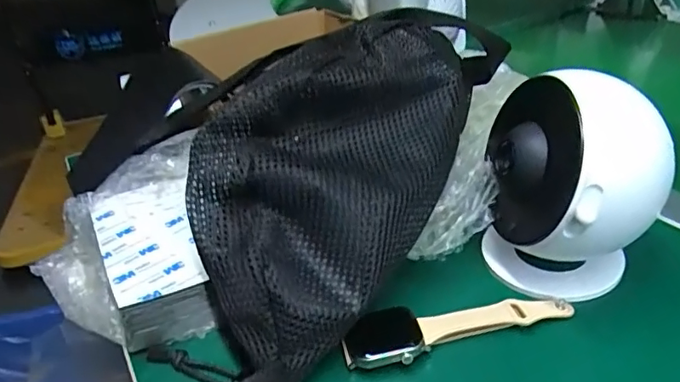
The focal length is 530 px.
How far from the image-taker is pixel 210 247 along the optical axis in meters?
0.270

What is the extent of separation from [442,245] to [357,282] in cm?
6.8

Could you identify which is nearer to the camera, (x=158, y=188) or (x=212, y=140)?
(x=212, y=140)

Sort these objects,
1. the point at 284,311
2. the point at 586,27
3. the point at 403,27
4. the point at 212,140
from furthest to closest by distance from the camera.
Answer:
the point at 586,27 > the point at 403,27 > the point at 212,140 > the point at 284,311

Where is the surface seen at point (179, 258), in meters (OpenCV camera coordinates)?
(-0.098, 0.041, 0.321)

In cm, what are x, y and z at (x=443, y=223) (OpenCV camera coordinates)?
(6.5, 2.0, 33.0)

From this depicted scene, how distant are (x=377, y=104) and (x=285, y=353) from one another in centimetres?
15.6

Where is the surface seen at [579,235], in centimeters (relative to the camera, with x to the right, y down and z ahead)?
(12.3, 2.3, 27.1)

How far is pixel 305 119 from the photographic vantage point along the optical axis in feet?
1.035

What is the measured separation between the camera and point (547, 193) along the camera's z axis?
28.7cm

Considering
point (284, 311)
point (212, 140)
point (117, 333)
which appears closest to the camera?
point (284, 311)

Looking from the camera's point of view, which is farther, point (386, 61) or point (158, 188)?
point (158, 188)

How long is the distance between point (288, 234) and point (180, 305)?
80 millimetres

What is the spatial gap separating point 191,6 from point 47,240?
32.31 inches

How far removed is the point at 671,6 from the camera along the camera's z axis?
78.1cm

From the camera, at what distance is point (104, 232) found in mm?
351

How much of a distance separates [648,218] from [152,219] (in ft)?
1.000

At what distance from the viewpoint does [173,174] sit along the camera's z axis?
1.278 ft

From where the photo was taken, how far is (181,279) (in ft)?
0.999

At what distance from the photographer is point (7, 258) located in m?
1.405

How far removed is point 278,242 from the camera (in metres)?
0.277

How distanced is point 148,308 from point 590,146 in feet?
0.814

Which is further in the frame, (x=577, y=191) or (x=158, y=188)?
(x=158, y=188)
